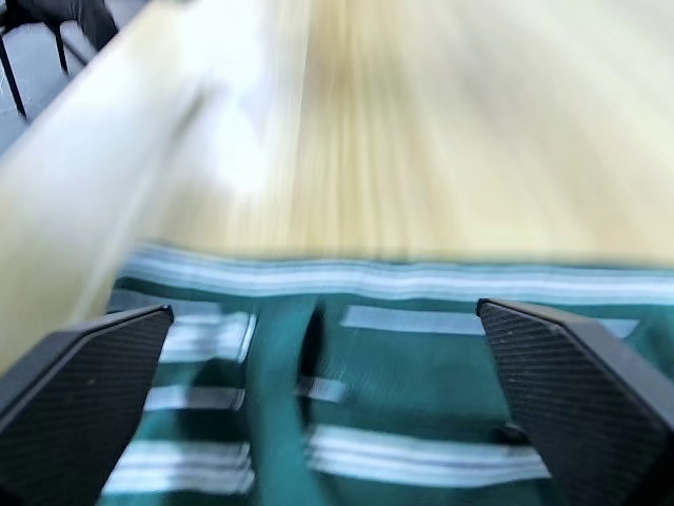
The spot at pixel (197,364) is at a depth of 11.5 centimeters.
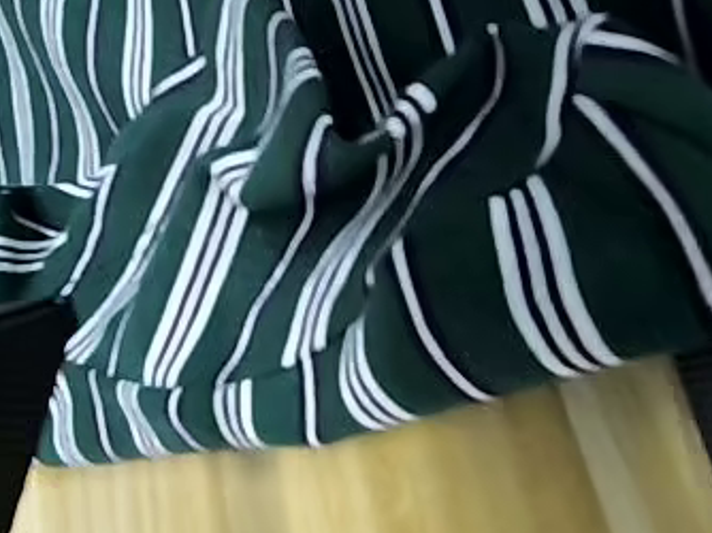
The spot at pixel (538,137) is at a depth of 9.4 centimeters.
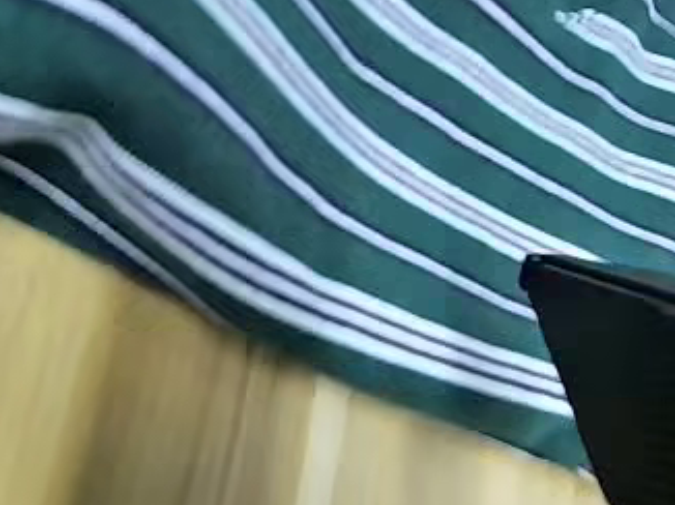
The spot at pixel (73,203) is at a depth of 10.5 centimeters.
